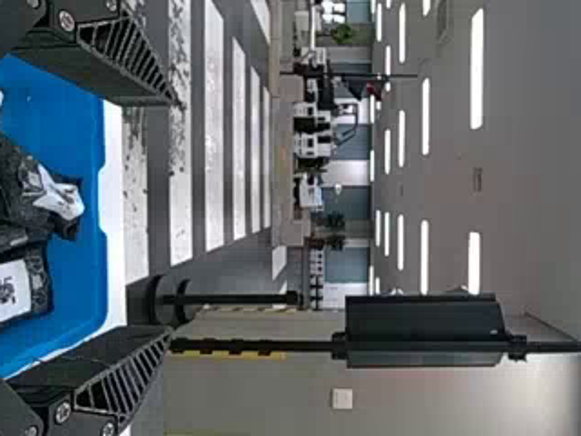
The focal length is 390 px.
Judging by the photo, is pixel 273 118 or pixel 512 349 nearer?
pixel 512 349

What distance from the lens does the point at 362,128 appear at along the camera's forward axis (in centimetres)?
1231.6

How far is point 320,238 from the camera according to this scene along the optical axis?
12189mm

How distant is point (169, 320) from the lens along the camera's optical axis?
8.996 ft

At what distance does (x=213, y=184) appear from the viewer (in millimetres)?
3628

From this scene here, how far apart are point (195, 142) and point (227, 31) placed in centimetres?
149.2

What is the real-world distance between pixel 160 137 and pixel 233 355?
1.470m

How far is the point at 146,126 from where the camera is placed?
2.373 metres

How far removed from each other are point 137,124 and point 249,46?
3230 mm

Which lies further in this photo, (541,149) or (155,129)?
(541,149)

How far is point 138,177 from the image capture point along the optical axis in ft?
7.543

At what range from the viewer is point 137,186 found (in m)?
2.284

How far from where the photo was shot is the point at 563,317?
2.603m

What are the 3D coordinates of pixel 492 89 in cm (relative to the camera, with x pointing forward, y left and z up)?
(389.6, -208.7, 132.4)

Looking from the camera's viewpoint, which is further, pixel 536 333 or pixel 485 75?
pixel 485 75

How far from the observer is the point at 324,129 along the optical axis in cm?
1045.0

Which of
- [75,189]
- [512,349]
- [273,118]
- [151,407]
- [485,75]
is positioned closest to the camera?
[75,189]

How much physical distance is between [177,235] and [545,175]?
9.192ft

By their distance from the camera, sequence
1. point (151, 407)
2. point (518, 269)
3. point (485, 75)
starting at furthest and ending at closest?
point (485, 75) > point (518, 269) > point (151, 407)

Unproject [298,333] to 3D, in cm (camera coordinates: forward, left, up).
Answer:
(273.4, -6.0, -80.1)

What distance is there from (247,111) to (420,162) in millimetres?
3458

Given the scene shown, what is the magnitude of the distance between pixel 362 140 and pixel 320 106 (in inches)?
104.19

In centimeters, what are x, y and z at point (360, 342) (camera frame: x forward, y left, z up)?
(171.5, -30.9, -54.8)
